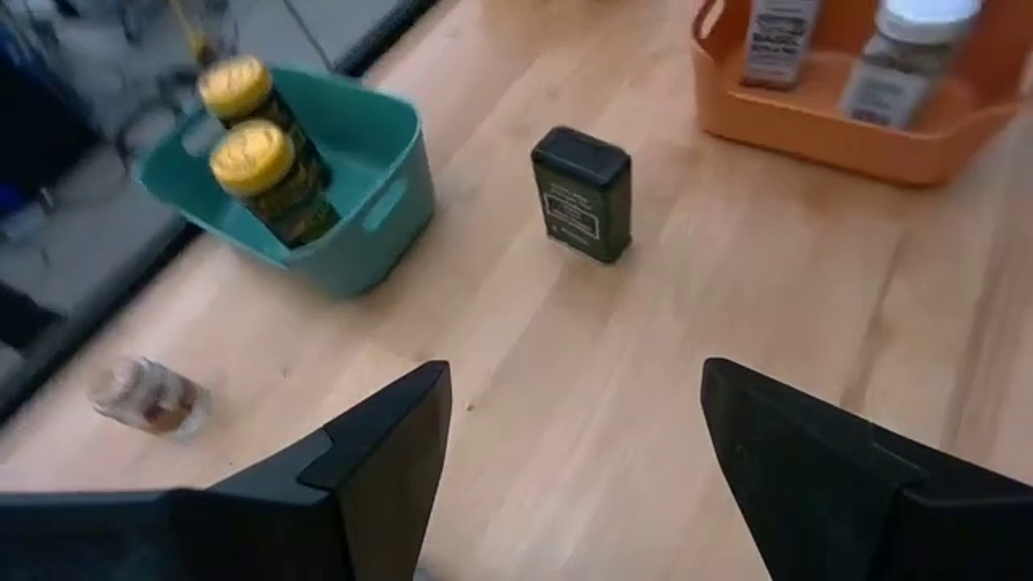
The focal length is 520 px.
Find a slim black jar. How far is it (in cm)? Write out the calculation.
Location: (581, 194)
Endpoints: (539, 195), (631, 195)
Apparent span = 631 - 539 = 92 px
Actual span ~ 6.1 cm
Depth = focal length * actual span / apparent span = 520 * 6.1 / 92 = 34.5 cm
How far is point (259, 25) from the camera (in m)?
2.319
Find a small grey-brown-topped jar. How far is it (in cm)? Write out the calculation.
Location: (147, 397)
Endpoints: (137, 427), (165, 367)
Apparent span = sqrt((165 - 137)**2 + (427 - 367)**2) = 66 px
Actual span ~ 4.0 cm
Depth = focal length * actual span / apparent span = 520 * 4.0 / 66 = 31.5 cm
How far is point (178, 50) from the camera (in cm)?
232.2
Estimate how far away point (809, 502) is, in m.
0.071
